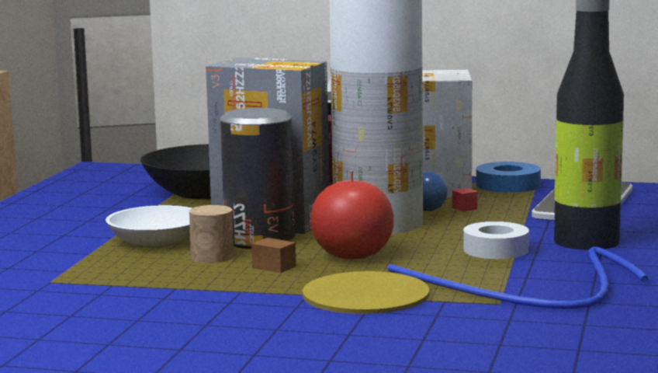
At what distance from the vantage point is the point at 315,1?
5.989 feet

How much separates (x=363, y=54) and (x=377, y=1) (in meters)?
0.050

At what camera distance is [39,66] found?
17.058 feet

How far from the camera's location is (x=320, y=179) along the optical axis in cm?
132.7

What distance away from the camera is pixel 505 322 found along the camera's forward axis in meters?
1.043

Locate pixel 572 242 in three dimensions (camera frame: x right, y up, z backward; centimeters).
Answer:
(22.1, -5.0, -123.8)

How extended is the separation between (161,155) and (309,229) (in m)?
0.271

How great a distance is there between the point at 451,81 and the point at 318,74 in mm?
172

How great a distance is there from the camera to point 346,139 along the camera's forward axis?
1.290 meters

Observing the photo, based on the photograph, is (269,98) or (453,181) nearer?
(269,98)

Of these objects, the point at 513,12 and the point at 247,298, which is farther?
the point at 513,12

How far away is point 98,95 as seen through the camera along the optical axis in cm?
351.8

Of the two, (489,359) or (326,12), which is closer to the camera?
(489,359)

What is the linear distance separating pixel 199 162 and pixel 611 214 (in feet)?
1.655

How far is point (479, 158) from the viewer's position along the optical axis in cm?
181.7

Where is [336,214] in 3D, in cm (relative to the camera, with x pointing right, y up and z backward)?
(0.6, -2.4, -118.3)

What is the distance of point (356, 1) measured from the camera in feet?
4.110

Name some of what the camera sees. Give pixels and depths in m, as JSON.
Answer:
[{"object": "block", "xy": [273, 255], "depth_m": 1.180}]
